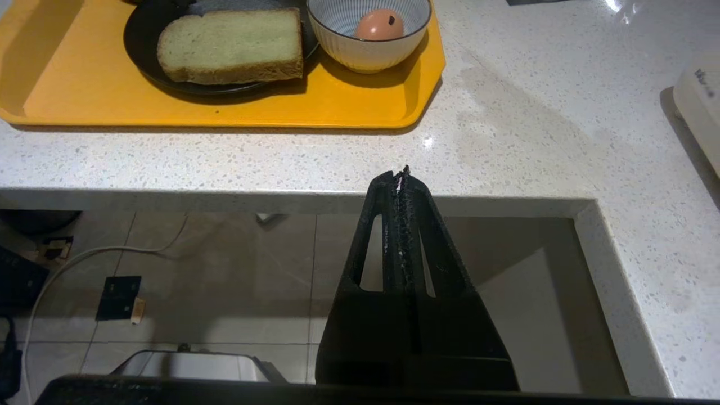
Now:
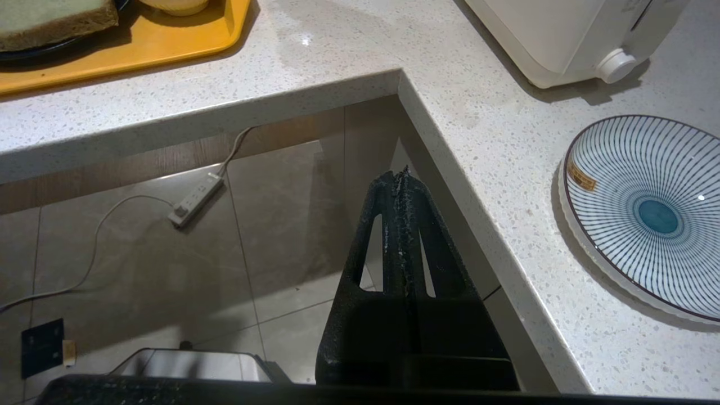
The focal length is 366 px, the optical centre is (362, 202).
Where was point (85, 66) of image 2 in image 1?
[257, 113]
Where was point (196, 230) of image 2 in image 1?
[276, 230]
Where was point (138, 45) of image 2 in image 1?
[311, 98]
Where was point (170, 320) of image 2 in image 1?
[230, 311]
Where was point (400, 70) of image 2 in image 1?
[593, 201]
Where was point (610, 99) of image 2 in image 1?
out of view
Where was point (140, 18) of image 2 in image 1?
[319, 66]
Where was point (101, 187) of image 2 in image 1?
hidden
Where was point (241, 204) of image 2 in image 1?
[324, 217]
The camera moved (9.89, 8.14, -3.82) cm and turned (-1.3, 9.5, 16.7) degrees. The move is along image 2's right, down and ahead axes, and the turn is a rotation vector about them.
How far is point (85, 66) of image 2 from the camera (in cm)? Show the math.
In image 1: (257, 113)
Lens distortion: small
Corrected for the turn = (257, 113) rotated by (1.3, -9.5, -16.7) degrees = (163, 143)
Shift in x = 163 - 85 = 78 px
Pixels from centre = 163 - 362 = -199 px
Depth = (focal length × move right - pixels from centre × move ahead) / shift = (366 × 9.89 - (-199) × (-3.82)) / 78 = (3619.74 - 760.18) / 78 = 2859.56 / 78 = 36.7 cm
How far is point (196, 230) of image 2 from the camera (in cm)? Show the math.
In image 1: (276, 230)
Lens distortion: small
Corrected for the turn = (276, 230) rotated by (1.3, -9.5, -16.7) degrees = (221, 257)
Shift in y = 257 - 230 = 27 px
Pixels from centre = 257 - 202 = 55 px
Depth = (focal length × move down - pixels from centre × move ahead) / shift = (366 × 8.14 - 55 × (-3.82)) / 27 = (2979.24 - (-210.1)) / 27 = 3189.34 / 27 = 118.1 cm
